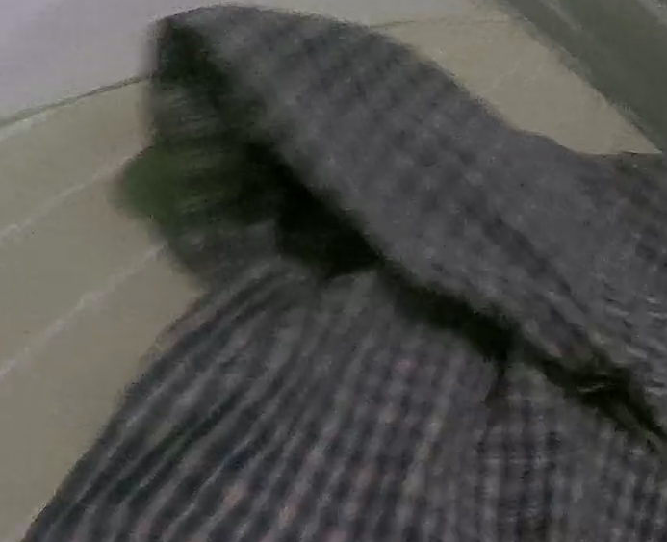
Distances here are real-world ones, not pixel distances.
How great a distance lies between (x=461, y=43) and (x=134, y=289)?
1.030ft

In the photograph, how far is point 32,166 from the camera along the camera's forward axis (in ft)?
0.71

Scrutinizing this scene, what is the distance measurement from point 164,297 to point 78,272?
1.04 inches

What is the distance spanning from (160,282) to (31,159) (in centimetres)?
6.1

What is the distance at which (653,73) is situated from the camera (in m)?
0.52

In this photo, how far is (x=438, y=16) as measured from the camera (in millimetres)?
454

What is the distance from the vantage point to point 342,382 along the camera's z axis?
0.642 ft

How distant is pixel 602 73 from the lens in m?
0.54

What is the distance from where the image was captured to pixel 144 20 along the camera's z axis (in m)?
0.30

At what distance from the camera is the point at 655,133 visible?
54.5 centimetres

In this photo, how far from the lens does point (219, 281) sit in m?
0.22

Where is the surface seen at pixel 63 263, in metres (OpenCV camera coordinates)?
(-0.077, -0.005, 0.200)

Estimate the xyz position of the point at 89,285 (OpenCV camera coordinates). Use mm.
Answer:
(-69, 2, 199)

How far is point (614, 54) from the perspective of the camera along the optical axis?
1.729ft

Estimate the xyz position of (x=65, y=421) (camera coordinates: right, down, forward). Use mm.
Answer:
(-68, 37, 172)
